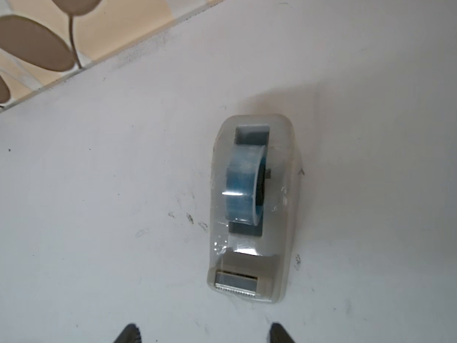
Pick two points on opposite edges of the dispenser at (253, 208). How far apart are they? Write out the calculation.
Physical span: about 10.9 cm
Opposite edges: (249, 298), (259, 115)
Span in pixels = sqrt((259 - 249)^2 + (298 - 115)^2) = 183 px
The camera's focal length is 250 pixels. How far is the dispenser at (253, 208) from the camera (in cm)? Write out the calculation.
Distance from the camera = focal length * physical span / span in pixels = 250 * 10.9 / 183 = 14.9 cm
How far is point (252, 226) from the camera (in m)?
0.16
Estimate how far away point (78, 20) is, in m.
0.30
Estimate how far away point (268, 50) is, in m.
0.24
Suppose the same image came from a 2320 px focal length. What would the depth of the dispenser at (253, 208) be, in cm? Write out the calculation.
Distance from the camera = focal length * physical span / span in pixels = 2320 * 10.9 / 183 = 138.2 cm
